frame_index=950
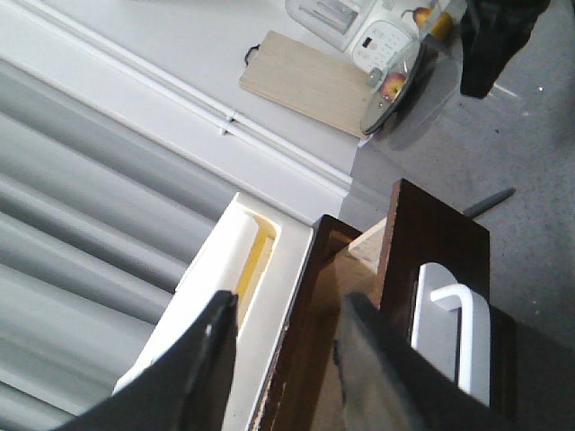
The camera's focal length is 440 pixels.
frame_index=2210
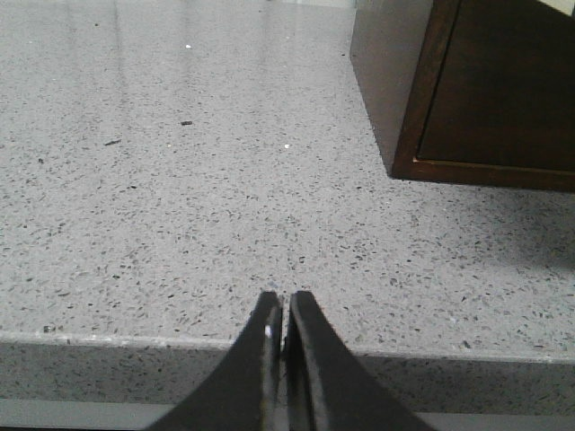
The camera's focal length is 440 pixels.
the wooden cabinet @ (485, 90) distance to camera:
9.3 inches.
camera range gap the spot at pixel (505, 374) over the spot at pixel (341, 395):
4.1 inches.
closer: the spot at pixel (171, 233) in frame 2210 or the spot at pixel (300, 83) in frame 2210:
The spot at pixel (171, 233) in frame 2210.
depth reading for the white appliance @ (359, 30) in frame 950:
45.9 inches.
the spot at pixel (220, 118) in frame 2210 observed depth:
13.0 inches.
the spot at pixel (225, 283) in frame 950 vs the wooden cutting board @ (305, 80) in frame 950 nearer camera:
The spot at pixel (225, 283) in frame 950.
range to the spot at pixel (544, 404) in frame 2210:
7.3 inches.
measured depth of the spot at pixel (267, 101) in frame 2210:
14.4 inches.
